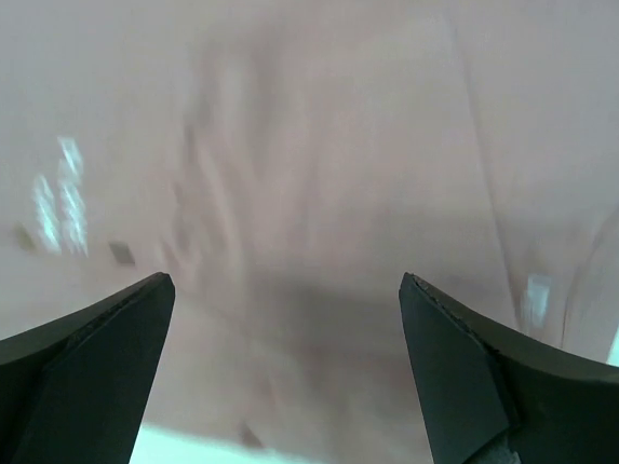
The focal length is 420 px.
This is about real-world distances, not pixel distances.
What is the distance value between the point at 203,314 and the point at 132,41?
0.163 metres

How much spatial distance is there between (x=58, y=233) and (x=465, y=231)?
0.248 metres

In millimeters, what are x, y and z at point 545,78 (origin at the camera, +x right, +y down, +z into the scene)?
(109, -71, 197)

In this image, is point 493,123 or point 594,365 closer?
point 594,365

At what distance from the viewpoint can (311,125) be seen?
223mm

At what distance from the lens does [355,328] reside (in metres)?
0.241

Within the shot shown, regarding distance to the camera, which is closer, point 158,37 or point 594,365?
point 594,365

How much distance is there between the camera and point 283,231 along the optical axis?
23.8 centimetres

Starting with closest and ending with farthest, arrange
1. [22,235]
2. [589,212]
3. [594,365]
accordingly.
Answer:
[594,365], [589,212], [22,235]

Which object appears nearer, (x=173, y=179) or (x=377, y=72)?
(x=377, y=72)

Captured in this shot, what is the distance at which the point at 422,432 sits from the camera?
24.5 centimetres

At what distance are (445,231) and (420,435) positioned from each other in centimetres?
12.3

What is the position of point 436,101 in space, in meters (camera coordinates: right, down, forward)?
(0.063, -0.064, 0.209)

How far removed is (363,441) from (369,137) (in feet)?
0.591

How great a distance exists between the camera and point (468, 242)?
0.717ft

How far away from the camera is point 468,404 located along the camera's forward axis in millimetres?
91

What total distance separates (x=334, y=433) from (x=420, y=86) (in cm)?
20.5

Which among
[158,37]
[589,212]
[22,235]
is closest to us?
[589,212]

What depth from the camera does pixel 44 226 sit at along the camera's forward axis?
271 millimetres

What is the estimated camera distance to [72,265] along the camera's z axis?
0.896 ft

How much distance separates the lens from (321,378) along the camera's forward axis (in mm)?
252

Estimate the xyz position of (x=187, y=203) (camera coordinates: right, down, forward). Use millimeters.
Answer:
(-71, -17, 247)

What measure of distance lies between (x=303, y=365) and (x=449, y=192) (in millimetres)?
130
